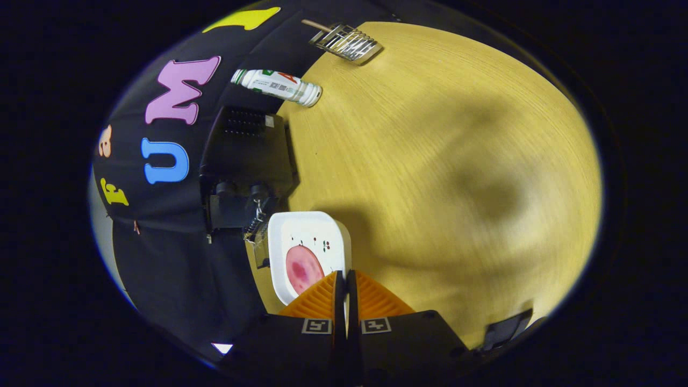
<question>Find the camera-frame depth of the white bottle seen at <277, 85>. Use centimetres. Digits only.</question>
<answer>24.6</answer>
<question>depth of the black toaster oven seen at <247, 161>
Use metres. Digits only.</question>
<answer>0.271</answer>
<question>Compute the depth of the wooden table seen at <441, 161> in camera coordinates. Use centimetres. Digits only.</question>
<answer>14.8</answer>
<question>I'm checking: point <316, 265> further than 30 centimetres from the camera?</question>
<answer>No.</answer>
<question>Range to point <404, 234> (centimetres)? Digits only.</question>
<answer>18.1</answer>
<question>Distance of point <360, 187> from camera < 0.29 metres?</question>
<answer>Yes.</answer>
